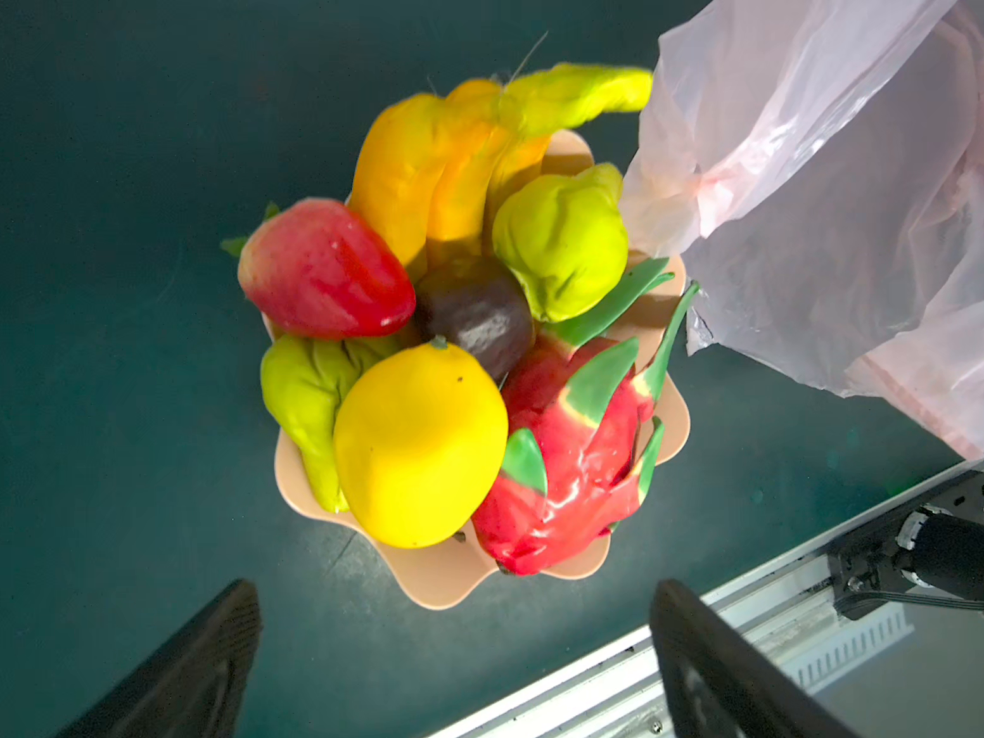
The width of the smooth yellow lemon at (418, 447) is seven centimetres.
